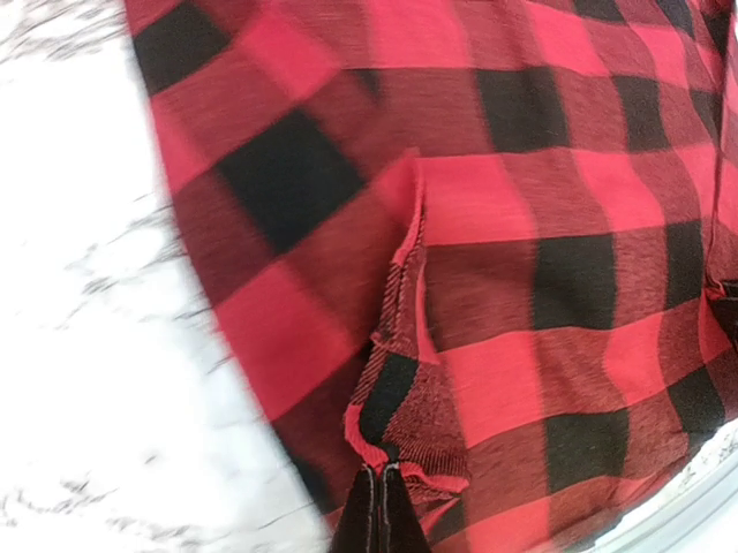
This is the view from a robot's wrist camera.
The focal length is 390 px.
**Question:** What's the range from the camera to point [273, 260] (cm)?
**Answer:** 11.9 cm

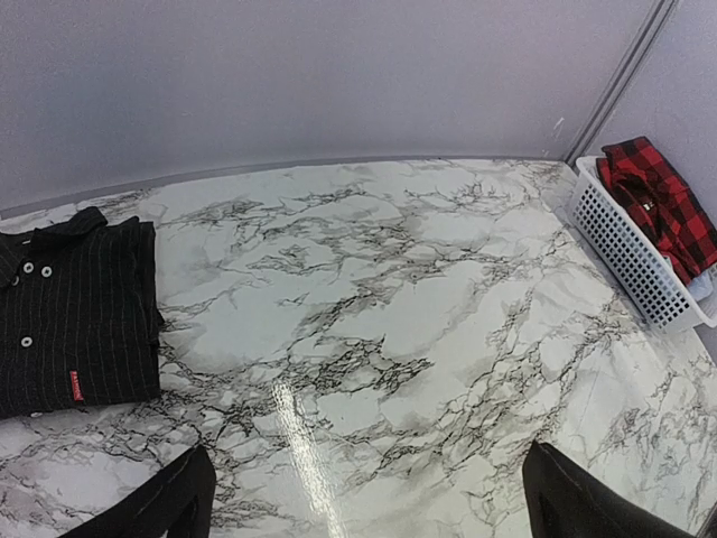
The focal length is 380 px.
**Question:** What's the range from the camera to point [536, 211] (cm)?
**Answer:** 58.9 cm

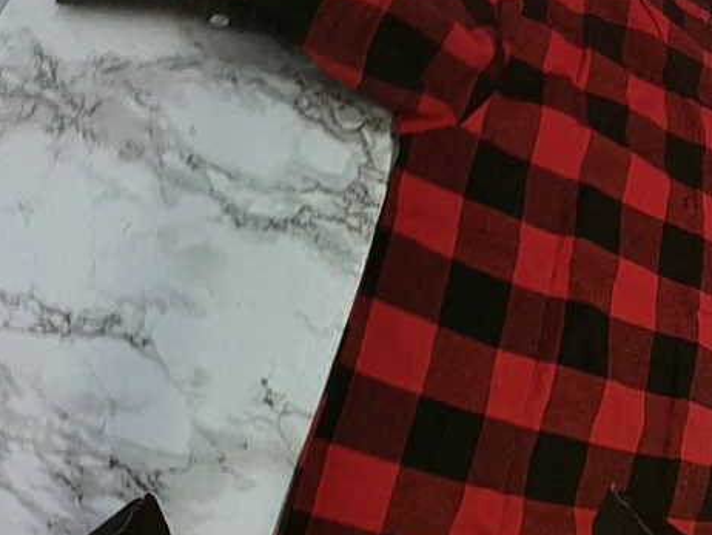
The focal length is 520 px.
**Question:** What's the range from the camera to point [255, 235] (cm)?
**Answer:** 27.5 cm

